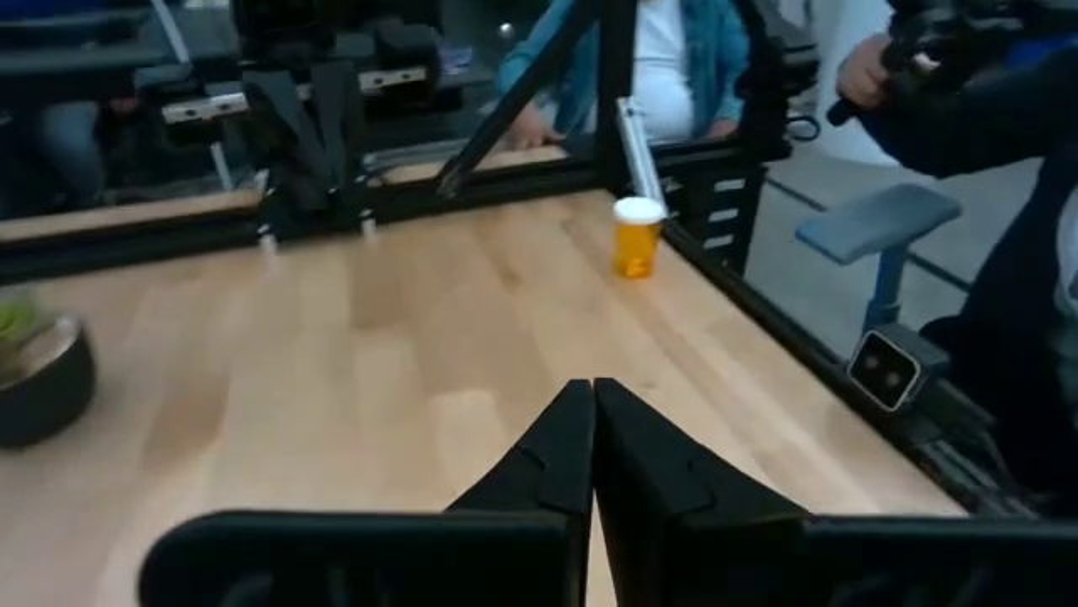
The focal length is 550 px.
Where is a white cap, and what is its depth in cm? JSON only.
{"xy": [637, 211], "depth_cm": 49.4}
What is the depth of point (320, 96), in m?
0.35
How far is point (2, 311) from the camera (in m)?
0.35
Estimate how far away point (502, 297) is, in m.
0.50
